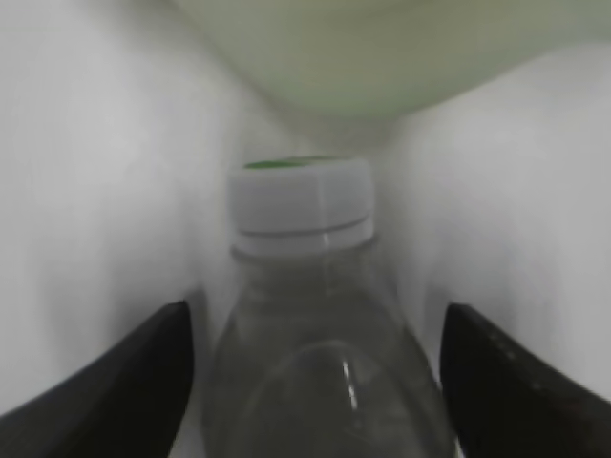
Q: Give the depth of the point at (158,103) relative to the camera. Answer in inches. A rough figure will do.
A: 5 inches
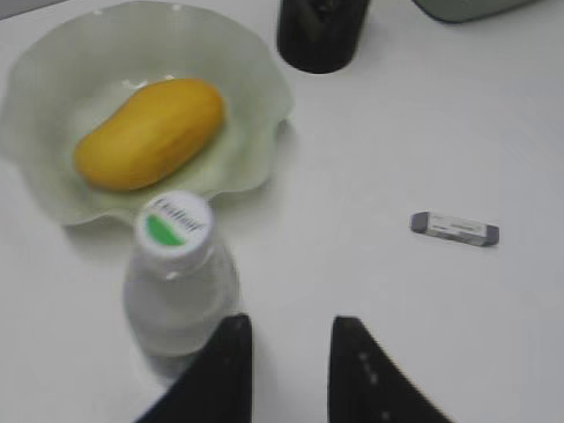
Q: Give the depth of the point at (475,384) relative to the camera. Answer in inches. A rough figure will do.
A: 15 inches
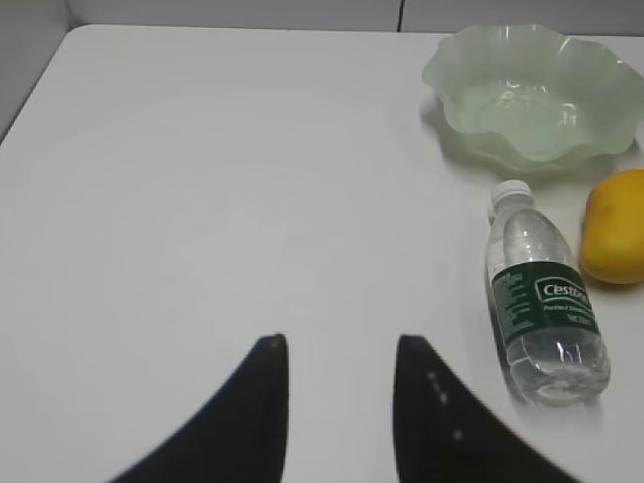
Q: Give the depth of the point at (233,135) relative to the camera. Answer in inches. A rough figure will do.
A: 22 inches
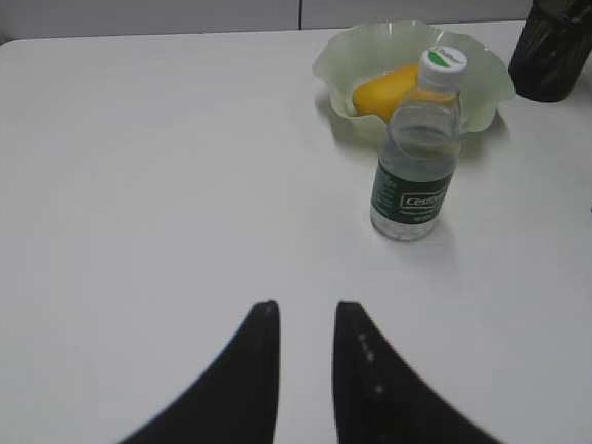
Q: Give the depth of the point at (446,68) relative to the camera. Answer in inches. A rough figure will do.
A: 13 inches
